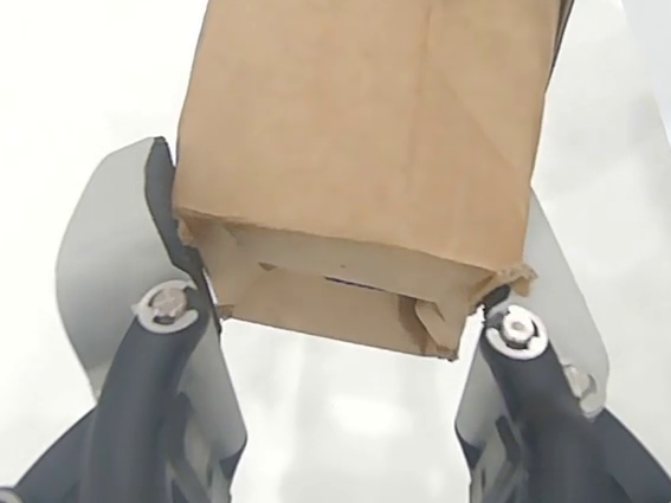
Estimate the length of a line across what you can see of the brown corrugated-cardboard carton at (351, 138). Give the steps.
Real size ≈ 7.0 cm
Opposite edges: (182, 106), (531, 172)
Size in the image = √((531 − 182)² + (172 − 106)²) = 355 px
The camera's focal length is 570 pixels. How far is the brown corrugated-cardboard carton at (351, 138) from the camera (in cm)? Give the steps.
Distance from the camera = focal length × real size / size in the image = 570 × 7.0 / 355 = 11.2 cm
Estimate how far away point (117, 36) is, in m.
0.482
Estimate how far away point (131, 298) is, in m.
0.091
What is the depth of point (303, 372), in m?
0.347
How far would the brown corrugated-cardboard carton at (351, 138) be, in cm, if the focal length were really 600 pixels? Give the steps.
Distance from the camera = focal length × real size / size in the image = 600 × 7.0 / 355 = 11.8 cm
